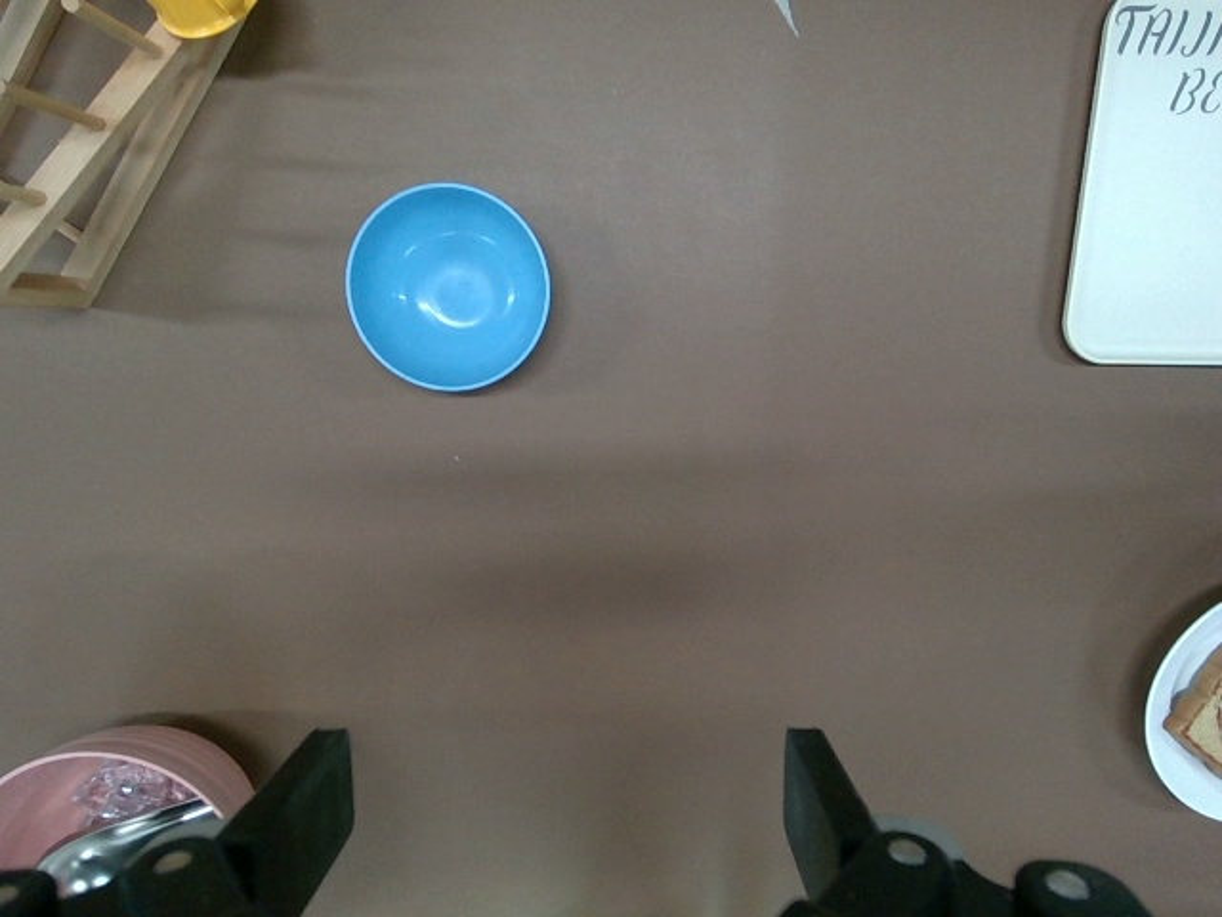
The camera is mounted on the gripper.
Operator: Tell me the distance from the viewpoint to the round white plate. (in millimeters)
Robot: around 610 millimeters
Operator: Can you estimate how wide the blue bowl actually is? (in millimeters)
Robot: around 134 millimeters
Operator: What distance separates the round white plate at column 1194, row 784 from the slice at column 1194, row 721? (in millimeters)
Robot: around 62 millimeters
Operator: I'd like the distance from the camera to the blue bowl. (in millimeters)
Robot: around 522 millimeters
